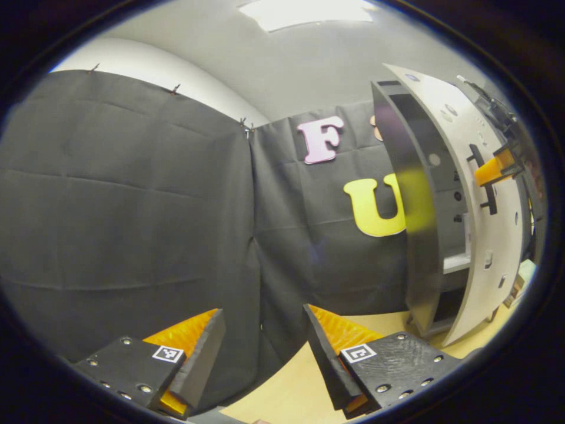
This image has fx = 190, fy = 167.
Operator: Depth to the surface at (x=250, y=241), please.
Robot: Approximately 1.076 m
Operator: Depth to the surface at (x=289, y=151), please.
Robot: Approximately 1.161 m
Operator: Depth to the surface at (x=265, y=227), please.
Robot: Approximately 1.099 m
